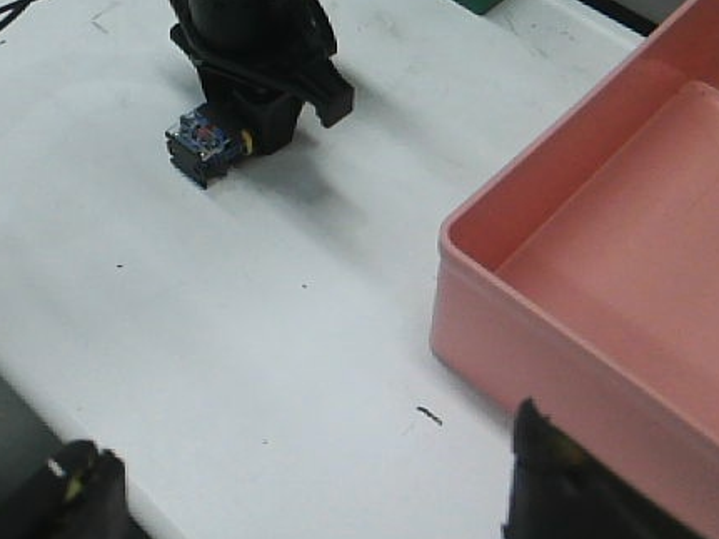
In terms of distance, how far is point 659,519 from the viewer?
8.8 centimetres

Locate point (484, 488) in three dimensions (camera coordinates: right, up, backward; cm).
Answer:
(6.1, -10.8, -41.4)

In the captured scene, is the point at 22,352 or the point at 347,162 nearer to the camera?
the point at 22,352

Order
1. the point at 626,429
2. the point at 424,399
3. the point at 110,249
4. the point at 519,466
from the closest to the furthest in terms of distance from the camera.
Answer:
the point at 519,466 → the point at 626,429 → the point at 424,399 → the point at 110,249

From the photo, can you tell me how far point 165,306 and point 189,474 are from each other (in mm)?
99

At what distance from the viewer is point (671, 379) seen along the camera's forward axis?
17.86 inches

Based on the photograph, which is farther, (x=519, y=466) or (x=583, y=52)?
(x=583, y=52)

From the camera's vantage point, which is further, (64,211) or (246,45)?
(64,211)

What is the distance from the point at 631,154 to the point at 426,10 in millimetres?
184

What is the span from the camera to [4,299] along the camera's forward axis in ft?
1.46

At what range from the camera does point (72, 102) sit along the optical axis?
531mm

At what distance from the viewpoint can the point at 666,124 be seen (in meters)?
0.56

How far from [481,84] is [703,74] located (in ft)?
0.48

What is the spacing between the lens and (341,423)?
1.398 ft

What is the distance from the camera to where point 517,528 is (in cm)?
11.3

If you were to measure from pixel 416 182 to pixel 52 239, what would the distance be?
0.22 metres

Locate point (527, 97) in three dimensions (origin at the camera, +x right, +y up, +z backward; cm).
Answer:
(11.4, 11.7, -57.0)

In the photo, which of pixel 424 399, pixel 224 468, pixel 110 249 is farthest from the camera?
pixel 110 249

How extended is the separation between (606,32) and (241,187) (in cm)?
29.7

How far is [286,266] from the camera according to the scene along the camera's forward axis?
477 mm

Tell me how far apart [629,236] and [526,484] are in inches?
16.69

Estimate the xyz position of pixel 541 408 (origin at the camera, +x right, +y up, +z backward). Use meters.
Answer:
(0.087, -0.067, -0.404)

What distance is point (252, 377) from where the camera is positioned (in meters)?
0.43
